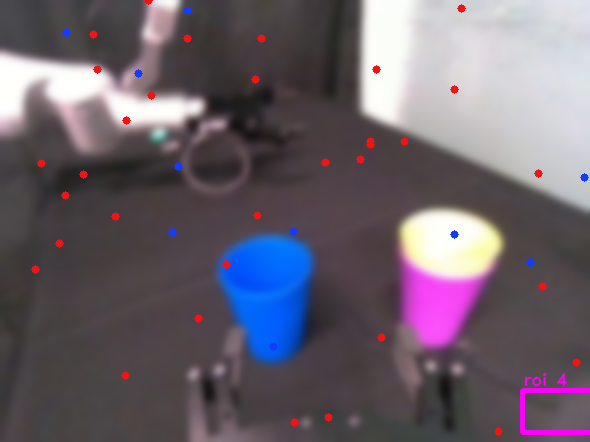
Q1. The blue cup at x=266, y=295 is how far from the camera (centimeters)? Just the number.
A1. 22.7

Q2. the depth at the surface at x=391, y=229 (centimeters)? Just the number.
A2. 42.0

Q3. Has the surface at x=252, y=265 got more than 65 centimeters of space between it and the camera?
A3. no

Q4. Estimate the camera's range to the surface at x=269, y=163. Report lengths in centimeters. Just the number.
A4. 58.9

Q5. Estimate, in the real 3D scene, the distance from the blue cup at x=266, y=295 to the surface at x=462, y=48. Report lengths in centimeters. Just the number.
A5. 85.0

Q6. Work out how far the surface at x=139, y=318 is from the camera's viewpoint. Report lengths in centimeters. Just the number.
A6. 32.4

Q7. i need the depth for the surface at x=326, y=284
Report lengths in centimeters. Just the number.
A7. 34.8

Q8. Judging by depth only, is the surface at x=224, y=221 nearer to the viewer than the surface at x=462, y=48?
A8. yes

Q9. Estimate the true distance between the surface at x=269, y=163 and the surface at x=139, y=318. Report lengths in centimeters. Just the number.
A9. 33.6

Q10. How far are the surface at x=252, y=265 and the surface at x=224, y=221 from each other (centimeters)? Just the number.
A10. 17.7

